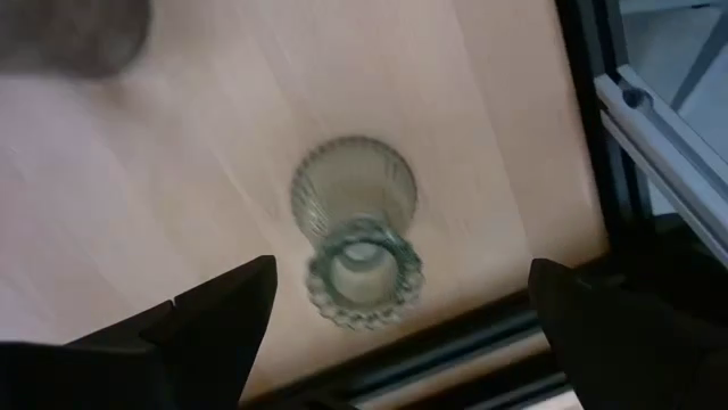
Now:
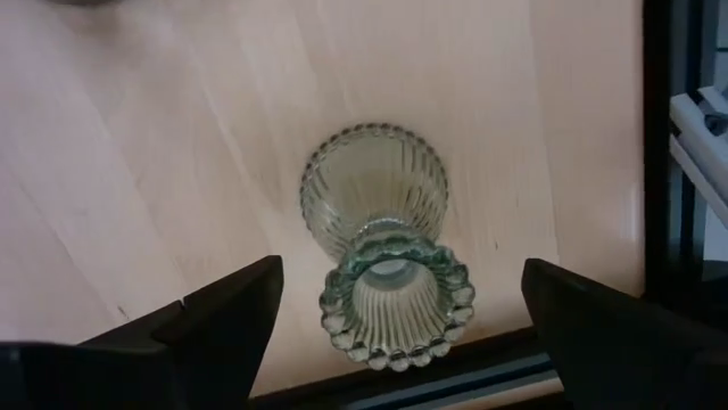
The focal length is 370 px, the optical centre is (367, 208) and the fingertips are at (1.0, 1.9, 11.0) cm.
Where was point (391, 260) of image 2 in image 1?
[356, 244]
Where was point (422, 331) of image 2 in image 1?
[391, 297]
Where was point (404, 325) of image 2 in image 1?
[377, 292]
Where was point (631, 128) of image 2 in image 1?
[567, 108]
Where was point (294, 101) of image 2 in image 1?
[276, 130]
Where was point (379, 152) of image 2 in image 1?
[351, 160]
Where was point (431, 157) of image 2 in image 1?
[396, 159]
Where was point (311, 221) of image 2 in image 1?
[301, 226]
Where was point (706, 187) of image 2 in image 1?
[638, 156]
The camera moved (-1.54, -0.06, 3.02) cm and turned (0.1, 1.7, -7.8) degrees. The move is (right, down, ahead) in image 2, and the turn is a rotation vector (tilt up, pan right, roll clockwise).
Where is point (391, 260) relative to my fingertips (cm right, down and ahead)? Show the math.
Match in image 1: (356, 244)
Lens distortion: small
Without the rotation = (356, 244) rotated by (-0.1, -1.7, 7.8) degrees = (340, 242)
Shift in x = 340 − 391 = -51 px
Pixels from centre = 340 − 367 = -27 px
Depth = (focal length × move right − pixels from centre × move ahead) ÷ shift = (370 × (-1.54) − (-27) × 3.02) ÷ (-51) = (-569.8 − (-81.54)) ÷ (-51) = -488.26 ÷ (-51) = 9.6 cm
Right of the camera = (x − centre x) × depth ÷ focal length = (391 − 367) × 9.6 ÷ 370 = 0.6 cm
Down from the camera = (y − centre y) × depth ÷ focal length = (260 − 208) × 9.6 ÷ 370 = 1.3 cm
Offset = (right, down, depth) − fingertips = (0.6, 1.3, 9.6) − (1.0, 1.9, 11.0) = (-0.4, -0.6, -1.4) cm
Between the fingers? maybe
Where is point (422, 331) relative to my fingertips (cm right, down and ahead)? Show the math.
Match in image 1: (391, 297)
Lens distortion: small
Without the rotation = (391, 297) rotated by (-0.1, -1.7, 7.8) degrees = (368, 299)
Shift in x = 368 − 422 = -54 px
Pixels from centre = 368 − 367 = 1 px
Depth = (focal length × move right − pixels from centre × move ahead) ÷ shift = (370 × (-1.54) − 1 × 3.02) ÷ (-54) = (-569.8 − 3.02) ÷ (-54) = -572.82 ÷ (-54) = 10.6 cm
Right of the camera = (x − centre x) × depth ÷ focal length = (422 − 367) × 10.6 ÷ 370 = 1.6 cm
Down from the camera = (y − centre y) × depth ÷ focal length = (331 − 208) × 10.6 ÷ 370 = 3.5 cm
Offset = (right, down, depth) − fingertips = (1.6, 3.5, 10.6) − (1.0, 1.9, 11.0) = (0.6, 1.6, -0.4) cm
Between the fingers? maybe
